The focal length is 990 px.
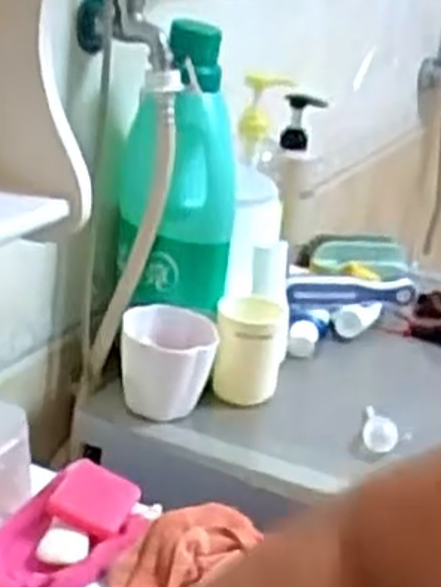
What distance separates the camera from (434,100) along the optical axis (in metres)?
1.76

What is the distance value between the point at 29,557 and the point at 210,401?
11.72 inches

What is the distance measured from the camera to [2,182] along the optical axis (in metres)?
0.80

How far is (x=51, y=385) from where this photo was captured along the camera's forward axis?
38.74 inches

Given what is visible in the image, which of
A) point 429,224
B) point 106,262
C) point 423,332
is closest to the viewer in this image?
point 106,262

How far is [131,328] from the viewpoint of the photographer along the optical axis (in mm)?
912

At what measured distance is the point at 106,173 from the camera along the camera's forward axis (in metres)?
1.05

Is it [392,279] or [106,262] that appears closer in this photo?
[106,262]

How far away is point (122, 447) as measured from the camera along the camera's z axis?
2.961 ft

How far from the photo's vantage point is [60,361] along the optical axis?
3.217ft

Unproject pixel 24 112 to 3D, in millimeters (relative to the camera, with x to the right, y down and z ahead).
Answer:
(-147, -135, 767)

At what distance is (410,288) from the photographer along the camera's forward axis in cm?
121.0

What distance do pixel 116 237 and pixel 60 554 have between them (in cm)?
36.3

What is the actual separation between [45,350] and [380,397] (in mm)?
373

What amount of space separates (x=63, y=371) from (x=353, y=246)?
438 millimetres

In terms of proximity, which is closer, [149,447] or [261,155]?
[149,447]

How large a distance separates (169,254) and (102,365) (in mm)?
133

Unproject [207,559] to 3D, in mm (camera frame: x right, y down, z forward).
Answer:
(-10, 200, 728)

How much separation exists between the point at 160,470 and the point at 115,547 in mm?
134

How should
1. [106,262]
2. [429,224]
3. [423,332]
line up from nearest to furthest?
[106,262] < [423,332] < [429,224]

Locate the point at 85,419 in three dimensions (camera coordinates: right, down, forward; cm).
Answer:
(-12.7, 11.8, 92.5)

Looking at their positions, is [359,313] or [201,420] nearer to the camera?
[201,420]

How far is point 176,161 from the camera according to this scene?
0.92 meters
